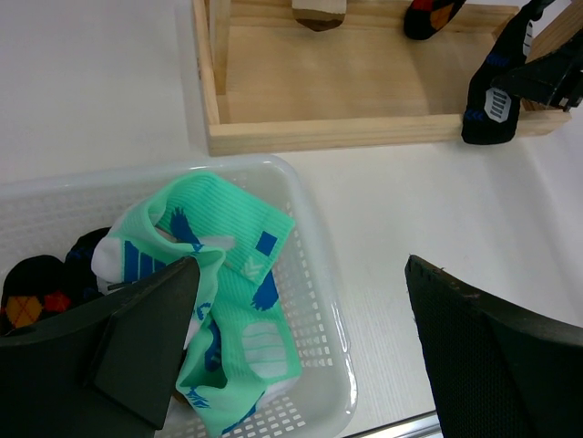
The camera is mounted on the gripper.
The black diamond sock seen at (27, 297) lies roughly 33.7 centimeters from the fingertips.
In the gripper's forward direction, the gap from the tips to the white basket seen at (321, 274) measures 9.6 centimeters.
Aligning the TCP with the white basket seen at (321, 274) requires a shift to the right.
